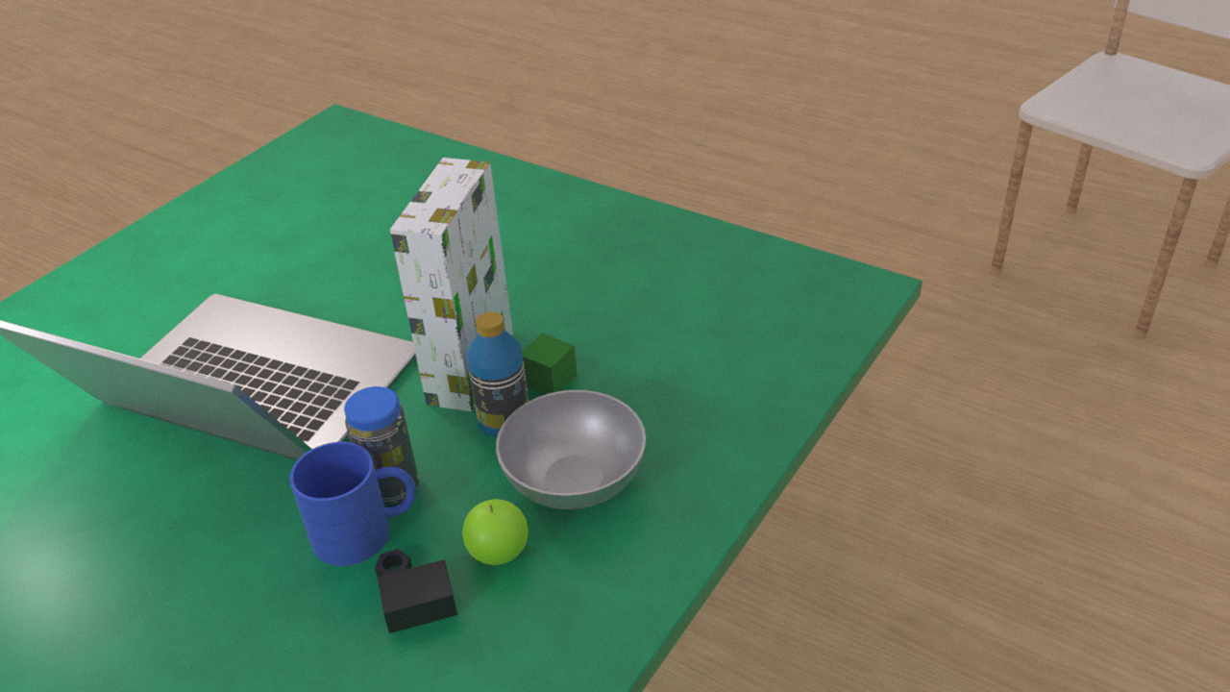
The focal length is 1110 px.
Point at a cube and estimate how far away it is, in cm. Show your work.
Pixel: (549, 364)
Edges: (546, 335), (553, 392)
Size in pixels = sqrt((553 - 546)^2 + (392 - 335)^2) = 57 px
Real size: about 7.2 cm
Distance = focal length * real size / size in pixels = 1110 * 7.2 / 57 = 140.2 cm
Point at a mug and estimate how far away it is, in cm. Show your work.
Pixel: (352, 513)
Edges: (293, 467), (389, 533)
Size in pixels = sqrt((389 - 293)^2 + (533 - 467)^2) = 116 px
Real size: about 12.1 cm
Distance = focal length * real size / size in pixels = 1110 * 12.1 / 116 = 115.8 cm
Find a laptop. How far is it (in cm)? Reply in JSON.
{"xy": [244, 355], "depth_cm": 142.5}
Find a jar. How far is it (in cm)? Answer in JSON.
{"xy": [381, 436], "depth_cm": 115.8}
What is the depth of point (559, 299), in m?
1.51
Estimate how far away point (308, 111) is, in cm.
369.7
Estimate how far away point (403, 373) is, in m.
1.40
